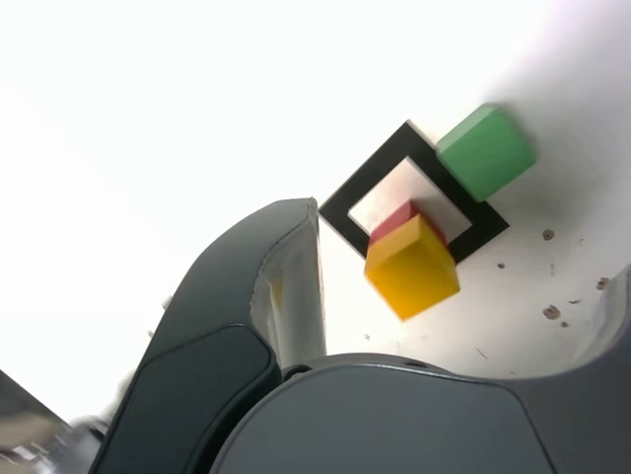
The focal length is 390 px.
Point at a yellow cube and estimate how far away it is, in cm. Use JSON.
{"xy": [410, 267], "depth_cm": 22.1}
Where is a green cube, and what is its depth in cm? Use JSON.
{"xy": [485, 152], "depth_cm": 22.4}
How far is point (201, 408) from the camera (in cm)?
6.1
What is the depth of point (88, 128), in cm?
32.6
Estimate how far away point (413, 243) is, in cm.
21.5
